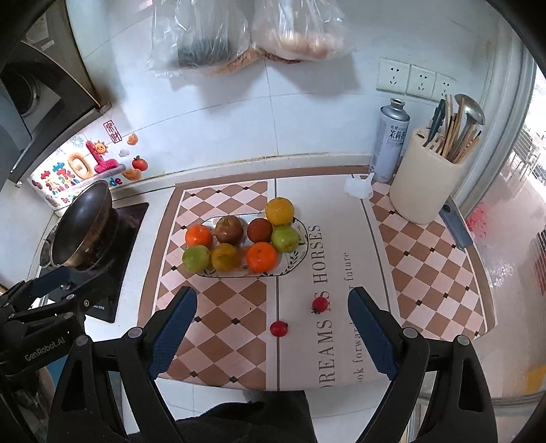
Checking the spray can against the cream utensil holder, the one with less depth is the cream utensil holder.
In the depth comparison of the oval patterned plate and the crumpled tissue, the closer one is the oval patterned plate.
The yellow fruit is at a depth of 17.1 inches.
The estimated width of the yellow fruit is 2.4 inches.
